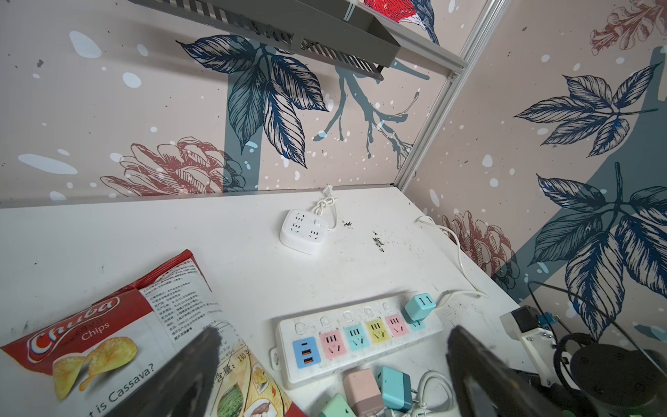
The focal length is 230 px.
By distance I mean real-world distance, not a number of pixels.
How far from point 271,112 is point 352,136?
26.1cm

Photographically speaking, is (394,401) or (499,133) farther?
(499,133)

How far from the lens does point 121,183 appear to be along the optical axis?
473mm

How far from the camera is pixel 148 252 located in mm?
392

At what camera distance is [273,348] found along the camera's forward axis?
1.132 feet

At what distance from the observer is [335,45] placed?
1.194 ft

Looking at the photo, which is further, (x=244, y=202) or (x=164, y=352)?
(x=244, y=202)

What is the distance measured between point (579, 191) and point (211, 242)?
79.9 centimetres

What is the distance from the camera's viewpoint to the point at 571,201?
541mm

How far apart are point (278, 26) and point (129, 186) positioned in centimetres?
42.9

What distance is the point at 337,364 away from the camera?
0.327 metres

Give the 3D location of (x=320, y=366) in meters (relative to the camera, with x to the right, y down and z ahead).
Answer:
(-0.015, 0.207, 0.318)

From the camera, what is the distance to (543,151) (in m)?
0.573

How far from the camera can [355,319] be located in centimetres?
38.8

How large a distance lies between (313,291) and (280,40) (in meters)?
0.388

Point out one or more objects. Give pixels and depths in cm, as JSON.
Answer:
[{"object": "chips bag", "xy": [108, 325], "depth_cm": 24.1}]

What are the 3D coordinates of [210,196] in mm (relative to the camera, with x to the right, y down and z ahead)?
(-302, -15, 581)

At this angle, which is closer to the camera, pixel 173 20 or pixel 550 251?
pixel 173 20
